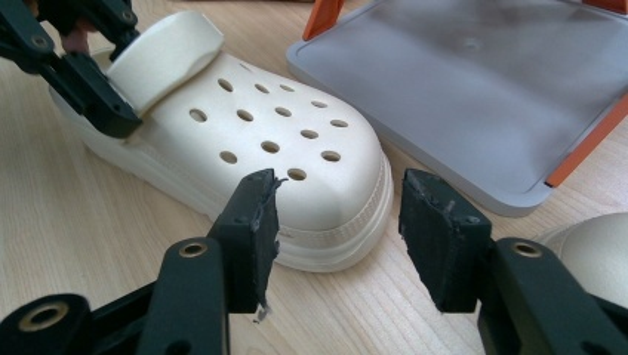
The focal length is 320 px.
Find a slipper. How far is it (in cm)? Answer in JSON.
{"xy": [239, 122], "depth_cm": 16.7}
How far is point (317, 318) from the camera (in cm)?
17.5
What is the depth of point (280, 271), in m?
0.192
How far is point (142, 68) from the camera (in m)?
0.160
